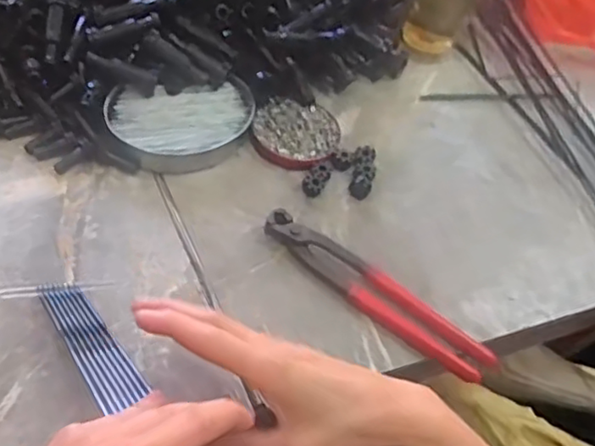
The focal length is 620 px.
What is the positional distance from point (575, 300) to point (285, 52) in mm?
325

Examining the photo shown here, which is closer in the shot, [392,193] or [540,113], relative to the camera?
[392,193]

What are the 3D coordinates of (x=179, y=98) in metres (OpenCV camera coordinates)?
(-0.112, -0.113, 0.584)

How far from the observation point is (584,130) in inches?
27.13

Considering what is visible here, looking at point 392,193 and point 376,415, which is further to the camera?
point 392,193

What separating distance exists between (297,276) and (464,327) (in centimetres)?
13.3

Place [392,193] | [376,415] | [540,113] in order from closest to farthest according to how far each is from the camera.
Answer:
[376,415] → [392,193] → [540,113]

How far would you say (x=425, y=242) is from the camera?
1.833 ft

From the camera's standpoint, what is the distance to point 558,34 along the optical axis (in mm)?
744

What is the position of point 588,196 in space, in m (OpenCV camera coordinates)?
(0.248, -0.015, 0.638)

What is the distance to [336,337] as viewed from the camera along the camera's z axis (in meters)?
0.490

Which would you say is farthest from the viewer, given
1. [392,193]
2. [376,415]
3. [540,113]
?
[540,113]

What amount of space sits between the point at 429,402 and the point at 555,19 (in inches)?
20.08

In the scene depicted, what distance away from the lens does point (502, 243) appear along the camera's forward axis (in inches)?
22.96

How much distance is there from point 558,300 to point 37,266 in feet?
1.390

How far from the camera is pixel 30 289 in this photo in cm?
44.4

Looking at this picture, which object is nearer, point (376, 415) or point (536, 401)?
point (376, 415)

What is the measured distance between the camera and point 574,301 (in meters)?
0.565

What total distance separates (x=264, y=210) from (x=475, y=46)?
0.321 metres

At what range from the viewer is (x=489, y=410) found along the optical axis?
63.1 centimetres

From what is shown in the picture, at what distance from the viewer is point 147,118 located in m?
0.560

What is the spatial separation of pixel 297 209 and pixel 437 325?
149mm

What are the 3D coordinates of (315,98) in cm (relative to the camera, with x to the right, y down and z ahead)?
(1.0, -11.6, 64.5)
